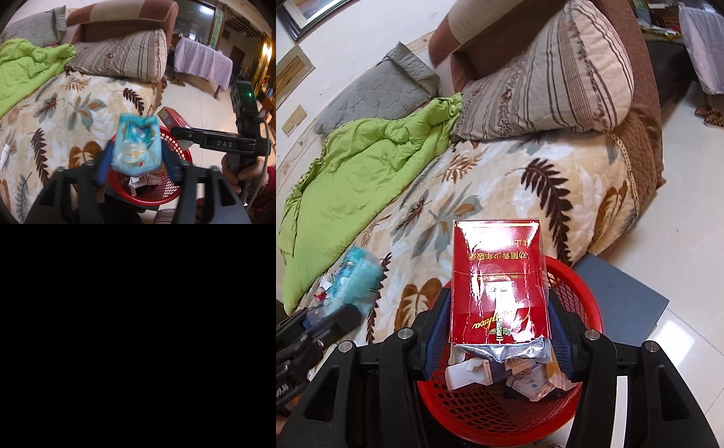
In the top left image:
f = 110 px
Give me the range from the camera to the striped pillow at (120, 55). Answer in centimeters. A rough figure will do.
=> 45
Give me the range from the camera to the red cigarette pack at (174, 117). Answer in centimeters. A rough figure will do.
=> 18
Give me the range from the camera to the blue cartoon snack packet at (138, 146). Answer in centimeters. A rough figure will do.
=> 10
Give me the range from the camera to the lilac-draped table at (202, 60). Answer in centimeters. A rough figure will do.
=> 127
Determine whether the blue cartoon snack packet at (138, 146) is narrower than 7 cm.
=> Yes.
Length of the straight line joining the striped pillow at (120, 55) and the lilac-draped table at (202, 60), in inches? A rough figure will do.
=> 58
